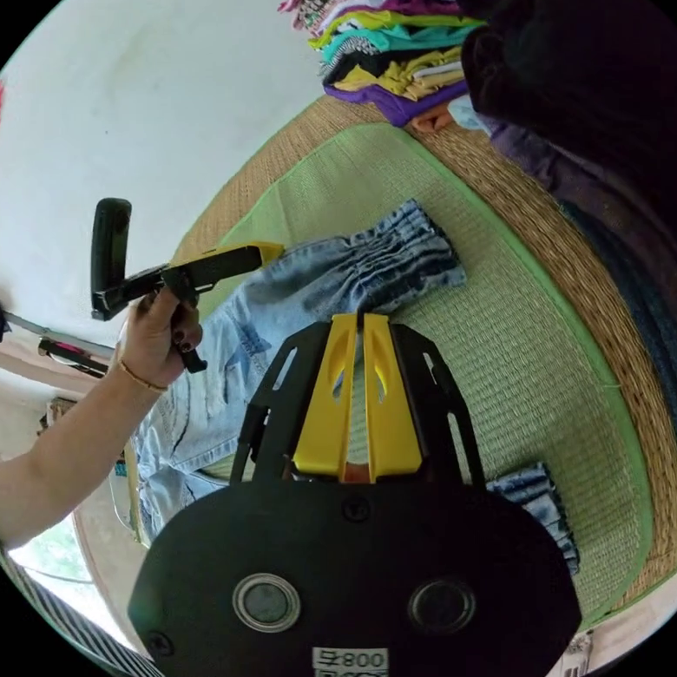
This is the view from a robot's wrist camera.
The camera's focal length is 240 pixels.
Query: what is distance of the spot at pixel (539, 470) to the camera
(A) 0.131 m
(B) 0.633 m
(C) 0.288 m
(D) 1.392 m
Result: A
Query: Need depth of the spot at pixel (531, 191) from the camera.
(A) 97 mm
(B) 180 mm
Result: B
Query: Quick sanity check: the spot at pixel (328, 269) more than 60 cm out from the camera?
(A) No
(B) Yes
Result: A
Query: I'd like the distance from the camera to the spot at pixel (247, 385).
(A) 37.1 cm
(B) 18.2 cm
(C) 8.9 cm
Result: A
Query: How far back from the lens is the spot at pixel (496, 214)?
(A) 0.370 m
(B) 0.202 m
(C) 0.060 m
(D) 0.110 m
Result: B
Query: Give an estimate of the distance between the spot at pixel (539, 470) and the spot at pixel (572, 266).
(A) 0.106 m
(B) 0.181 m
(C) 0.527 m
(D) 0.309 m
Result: B
